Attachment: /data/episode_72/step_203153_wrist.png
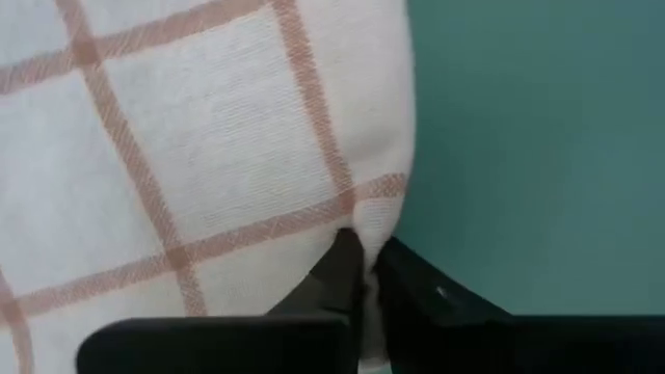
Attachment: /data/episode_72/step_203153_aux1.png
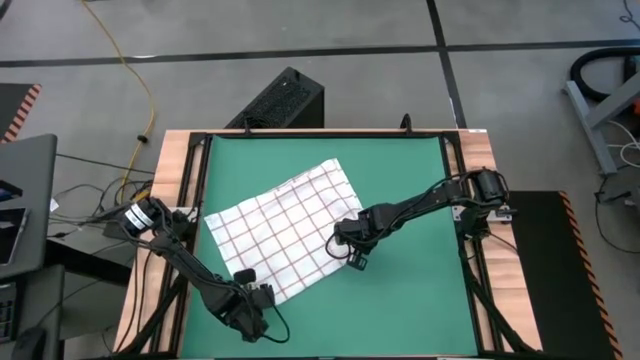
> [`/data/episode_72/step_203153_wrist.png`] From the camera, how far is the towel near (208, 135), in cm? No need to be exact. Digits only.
11
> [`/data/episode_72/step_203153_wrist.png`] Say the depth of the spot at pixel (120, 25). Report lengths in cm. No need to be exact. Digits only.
10
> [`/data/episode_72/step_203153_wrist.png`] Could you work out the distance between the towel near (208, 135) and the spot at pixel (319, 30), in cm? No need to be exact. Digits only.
5
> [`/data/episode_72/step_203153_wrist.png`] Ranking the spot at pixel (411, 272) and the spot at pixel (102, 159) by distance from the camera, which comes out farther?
spot at pixel (102, 159)
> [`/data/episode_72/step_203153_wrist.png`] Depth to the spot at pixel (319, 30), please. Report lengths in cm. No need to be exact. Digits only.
10
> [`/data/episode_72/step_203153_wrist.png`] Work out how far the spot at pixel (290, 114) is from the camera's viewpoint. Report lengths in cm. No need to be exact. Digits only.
10
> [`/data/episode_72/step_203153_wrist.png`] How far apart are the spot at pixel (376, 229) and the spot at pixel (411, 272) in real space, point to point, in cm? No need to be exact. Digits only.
3
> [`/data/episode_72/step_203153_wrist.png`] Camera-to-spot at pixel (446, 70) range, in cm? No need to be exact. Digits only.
11
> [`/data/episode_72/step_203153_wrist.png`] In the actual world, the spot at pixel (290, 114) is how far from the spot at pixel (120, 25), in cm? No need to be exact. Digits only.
6
